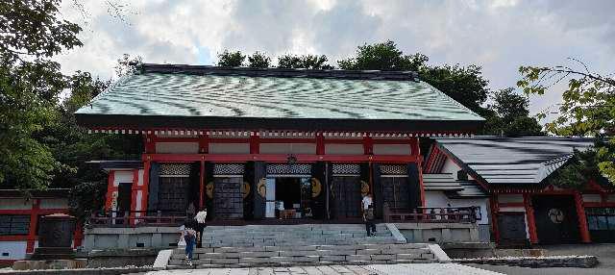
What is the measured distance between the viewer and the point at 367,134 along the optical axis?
17.5m

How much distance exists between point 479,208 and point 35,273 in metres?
19.2

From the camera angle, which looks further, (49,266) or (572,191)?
(572,191)

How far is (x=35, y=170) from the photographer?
1356 cm

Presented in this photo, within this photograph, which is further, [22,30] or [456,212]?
[456,212]

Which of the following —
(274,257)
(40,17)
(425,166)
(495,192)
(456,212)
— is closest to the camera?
(40,17)

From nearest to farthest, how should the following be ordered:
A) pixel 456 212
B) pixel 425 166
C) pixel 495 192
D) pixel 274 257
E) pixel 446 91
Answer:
1. pixel 274 257
2. pixel 456 212
3. pixel 495 192
4. pixel 425 166
5. pixel 446 91

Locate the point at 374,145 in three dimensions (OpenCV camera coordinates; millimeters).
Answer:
(2974, 364, 18297)

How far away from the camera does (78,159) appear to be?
26.5m

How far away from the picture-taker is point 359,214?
58.2 feet

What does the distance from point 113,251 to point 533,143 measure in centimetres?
2667

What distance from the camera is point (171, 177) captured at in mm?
17109

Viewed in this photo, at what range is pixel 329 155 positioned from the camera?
1786 centimetres

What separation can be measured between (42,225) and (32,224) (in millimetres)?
10233

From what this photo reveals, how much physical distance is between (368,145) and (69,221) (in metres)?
11.9

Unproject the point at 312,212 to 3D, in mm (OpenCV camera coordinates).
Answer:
(226, 3186, 17578)

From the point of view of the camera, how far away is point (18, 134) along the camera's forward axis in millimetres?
10969

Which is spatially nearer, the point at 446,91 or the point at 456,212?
the point at 456,212

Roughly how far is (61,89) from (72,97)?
0.44 meters

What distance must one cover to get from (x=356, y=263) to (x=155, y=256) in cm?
644

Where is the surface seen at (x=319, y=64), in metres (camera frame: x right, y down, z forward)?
(1.34, -8.10, 45.84)

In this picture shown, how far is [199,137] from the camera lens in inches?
680

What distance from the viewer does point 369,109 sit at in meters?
19.2
